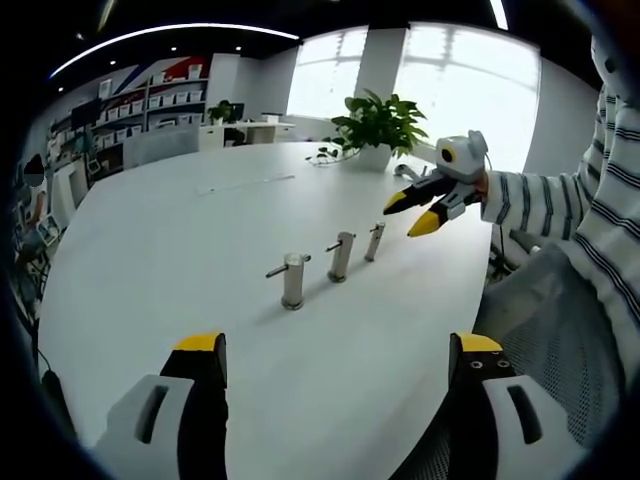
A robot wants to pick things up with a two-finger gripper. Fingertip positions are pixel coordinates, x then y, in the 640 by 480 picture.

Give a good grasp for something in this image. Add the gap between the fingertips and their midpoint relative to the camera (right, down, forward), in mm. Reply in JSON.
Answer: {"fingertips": [[362, 240], [384, 241]], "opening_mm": 35, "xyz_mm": [61, -5, 317]}

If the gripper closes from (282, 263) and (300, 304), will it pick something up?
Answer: Yes

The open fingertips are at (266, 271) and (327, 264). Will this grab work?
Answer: No

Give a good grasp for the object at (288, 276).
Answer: [[260, 308], [312, 264]]

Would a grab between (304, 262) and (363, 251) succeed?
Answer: Yes

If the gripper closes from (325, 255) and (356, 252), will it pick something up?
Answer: Yes

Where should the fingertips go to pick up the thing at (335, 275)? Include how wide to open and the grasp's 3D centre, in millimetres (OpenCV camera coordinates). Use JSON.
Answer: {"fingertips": [[315, 252], [364, 266]], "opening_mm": 62, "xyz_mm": [8, 19, 260]}

